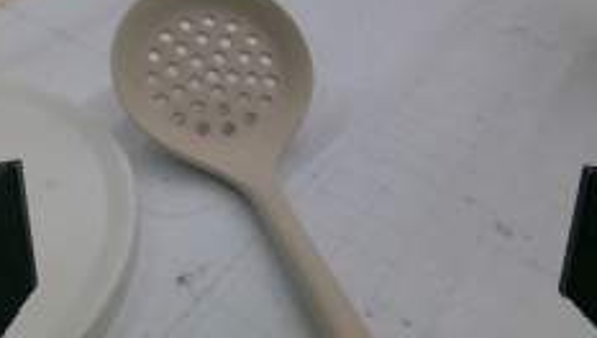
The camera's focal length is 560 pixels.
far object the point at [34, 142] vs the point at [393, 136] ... the point at [393, 136]
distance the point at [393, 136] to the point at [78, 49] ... 7.8 in
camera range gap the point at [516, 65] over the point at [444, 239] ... 4.6 in
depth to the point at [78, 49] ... 13.1 in
